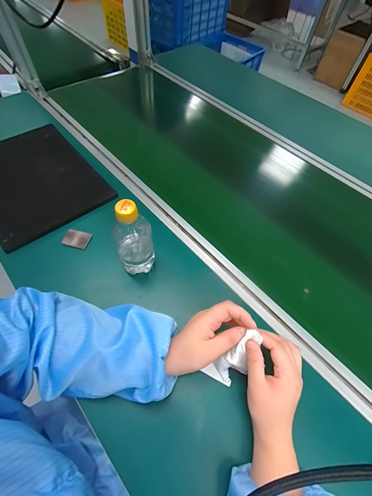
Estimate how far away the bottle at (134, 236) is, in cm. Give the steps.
Endpoints: (127, 198), (138, 274)
True span ~ 12.5 cm
Apparent span = sqrt((138 - 127)**2 + (274 - 198)**2) = 77 px
Focal length ~ 240 px
Depth = focal length * true span / apparent span = 240 * 12.5 / 77 = 39.0 cm
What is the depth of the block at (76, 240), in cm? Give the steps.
Endpoints: (64, 235), (89, 242)
True span ~ 5.0 cm
Apparent span = sqrt((89 - 64)**2 + (242 - 235)**2) = 26 px
Depth = focal length * true span / apparent span = 240 * 5.0 / 26 = 46.2 cm
